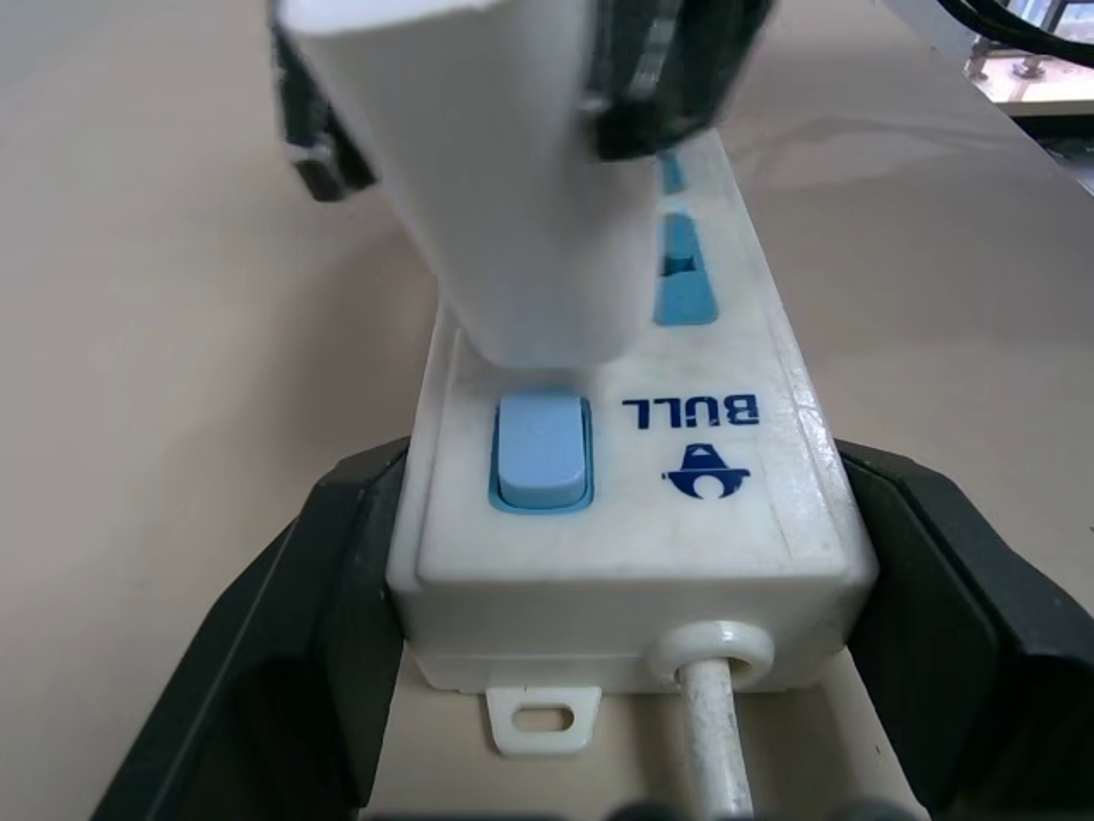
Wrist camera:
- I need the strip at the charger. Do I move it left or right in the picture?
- left
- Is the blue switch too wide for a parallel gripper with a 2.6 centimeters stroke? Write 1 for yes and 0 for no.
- 0
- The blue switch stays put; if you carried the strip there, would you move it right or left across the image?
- left
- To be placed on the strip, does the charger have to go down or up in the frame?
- down
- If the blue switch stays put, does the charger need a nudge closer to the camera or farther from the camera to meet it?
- farther
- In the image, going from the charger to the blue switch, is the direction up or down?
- down
